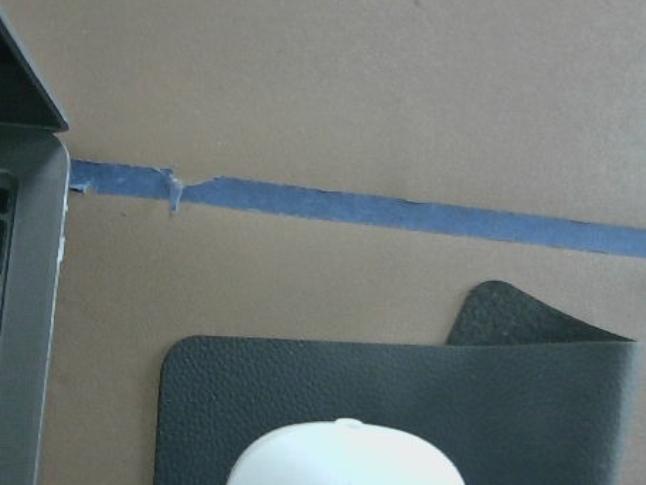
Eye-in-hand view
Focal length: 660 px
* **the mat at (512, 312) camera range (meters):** 0.22
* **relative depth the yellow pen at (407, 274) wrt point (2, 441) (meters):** yellow pen not visible
